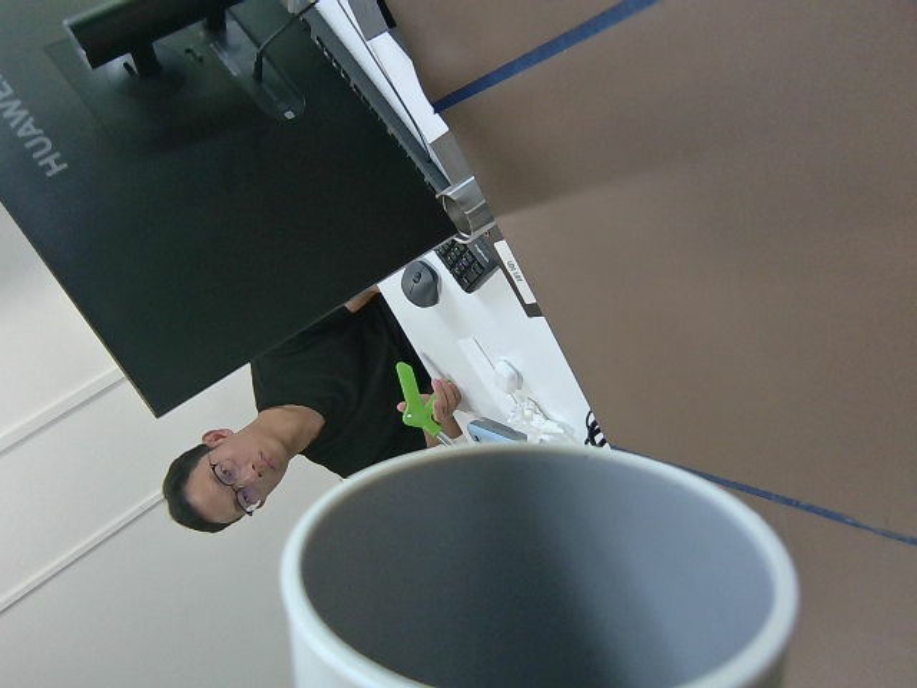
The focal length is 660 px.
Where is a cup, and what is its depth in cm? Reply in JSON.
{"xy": [473, 565], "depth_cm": 15.5}
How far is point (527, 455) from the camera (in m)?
0.16
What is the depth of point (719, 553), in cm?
13.1
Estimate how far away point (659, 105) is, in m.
0.42
